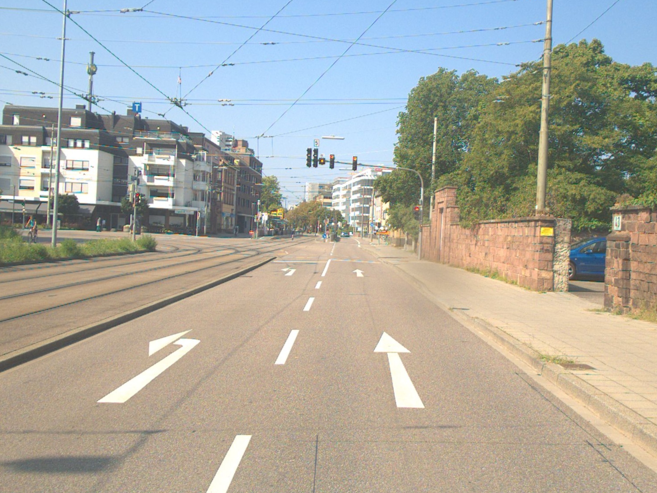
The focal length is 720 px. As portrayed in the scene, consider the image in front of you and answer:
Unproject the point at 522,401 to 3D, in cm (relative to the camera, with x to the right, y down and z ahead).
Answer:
(187, 142, 689)

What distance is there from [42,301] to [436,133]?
42145 millimetres

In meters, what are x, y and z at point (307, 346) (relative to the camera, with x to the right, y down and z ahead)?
(-0.29, 1.33, 10.06)

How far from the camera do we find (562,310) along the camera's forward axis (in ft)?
48.8

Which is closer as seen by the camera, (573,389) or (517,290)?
(573,389)

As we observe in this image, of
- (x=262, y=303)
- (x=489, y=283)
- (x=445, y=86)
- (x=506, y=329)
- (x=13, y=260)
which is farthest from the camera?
(x=445, y=86)

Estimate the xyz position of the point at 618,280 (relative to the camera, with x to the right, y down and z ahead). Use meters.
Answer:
(5.82, 0.66, 14.19)

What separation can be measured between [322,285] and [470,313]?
27.2 ft

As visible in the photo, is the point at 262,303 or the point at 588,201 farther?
the point at 588,201

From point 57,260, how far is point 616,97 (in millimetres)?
32337

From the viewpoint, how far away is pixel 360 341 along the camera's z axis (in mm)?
10571

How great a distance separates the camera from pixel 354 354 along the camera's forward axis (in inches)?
372

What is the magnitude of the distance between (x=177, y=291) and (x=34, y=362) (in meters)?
9.13

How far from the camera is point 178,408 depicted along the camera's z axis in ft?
21.7

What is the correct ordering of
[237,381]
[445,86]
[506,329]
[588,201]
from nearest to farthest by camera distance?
[237,381] → [506,329] → [588,201] → [445,86]

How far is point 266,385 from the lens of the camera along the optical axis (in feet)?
24.6

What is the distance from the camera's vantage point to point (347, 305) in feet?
51.9

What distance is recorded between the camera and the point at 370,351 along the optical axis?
31.0 feet

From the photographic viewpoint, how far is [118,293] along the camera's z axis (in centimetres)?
1675

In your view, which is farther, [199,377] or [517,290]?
[517,290]

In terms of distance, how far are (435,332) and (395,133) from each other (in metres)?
49.6

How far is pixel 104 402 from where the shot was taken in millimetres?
6640

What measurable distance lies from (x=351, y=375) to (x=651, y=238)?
25.6 feet
